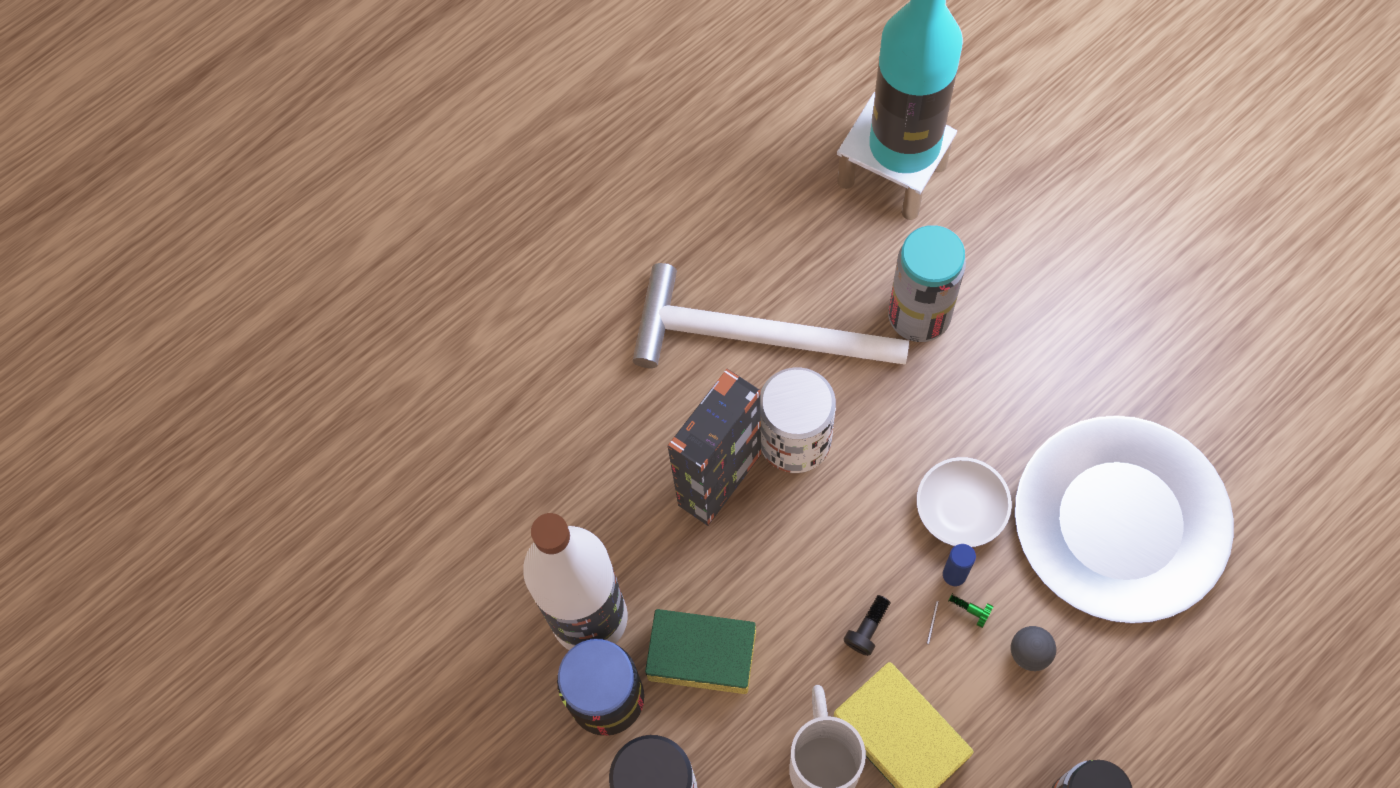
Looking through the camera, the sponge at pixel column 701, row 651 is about 4.8 feet away.
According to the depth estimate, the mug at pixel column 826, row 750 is 4.8 feet from the camera.
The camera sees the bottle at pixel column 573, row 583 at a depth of 4.3 feet.
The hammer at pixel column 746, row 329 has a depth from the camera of 5.3 feet.
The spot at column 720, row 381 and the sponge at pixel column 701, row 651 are 0.9 feet apart.
